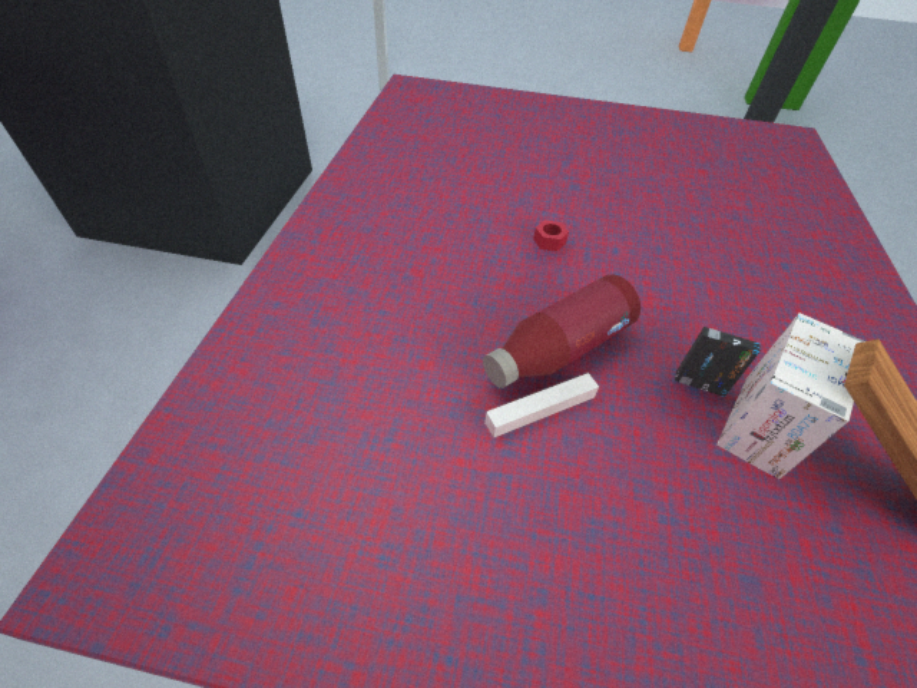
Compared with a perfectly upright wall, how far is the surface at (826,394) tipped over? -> 90 deg
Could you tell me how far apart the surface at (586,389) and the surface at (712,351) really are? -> 10.5 centimeters
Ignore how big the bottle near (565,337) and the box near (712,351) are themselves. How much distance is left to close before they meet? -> 5.3 centimeters
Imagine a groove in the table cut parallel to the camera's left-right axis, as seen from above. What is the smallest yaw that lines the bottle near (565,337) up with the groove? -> 36 deg
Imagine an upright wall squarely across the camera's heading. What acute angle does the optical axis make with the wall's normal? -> 49 deg
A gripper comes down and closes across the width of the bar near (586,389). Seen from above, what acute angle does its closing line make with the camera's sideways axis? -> 62 deg
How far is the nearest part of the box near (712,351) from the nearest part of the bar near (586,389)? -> 7.8 centimeters
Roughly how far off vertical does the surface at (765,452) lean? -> 0 deg
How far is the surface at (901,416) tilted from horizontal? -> 37 deg
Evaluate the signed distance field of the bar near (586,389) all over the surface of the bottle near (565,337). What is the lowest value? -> 1.1 centimeters
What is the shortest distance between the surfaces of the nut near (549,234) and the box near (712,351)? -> 18.6 centimeters
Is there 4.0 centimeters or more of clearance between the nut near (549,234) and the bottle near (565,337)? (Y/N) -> Y
